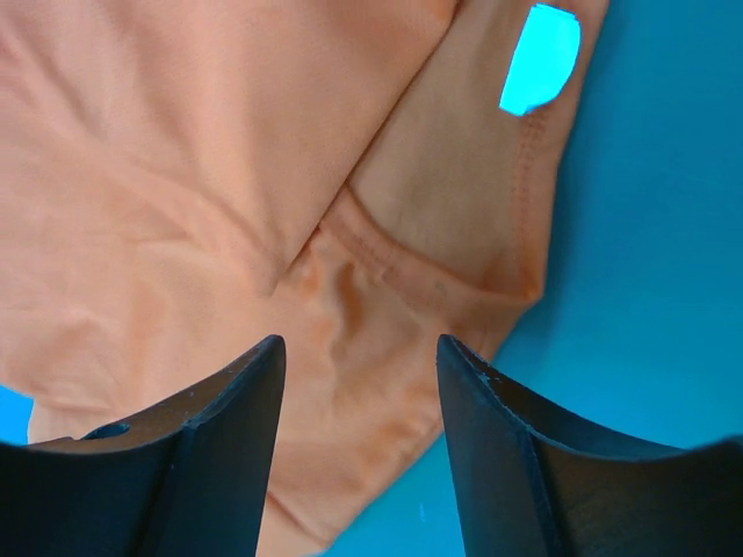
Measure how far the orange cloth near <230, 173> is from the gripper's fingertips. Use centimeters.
The gap between the jaw tips and the orange cloth near <230, 173> is about 7.9 cm.

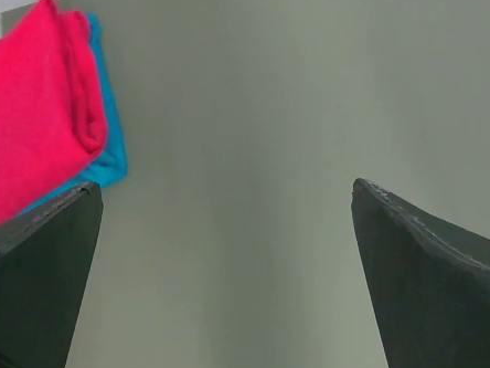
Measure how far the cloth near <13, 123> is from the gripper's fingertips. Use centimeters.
The gap between the jaw tips and the cloth near <13, 123> is about 31.7 cm.

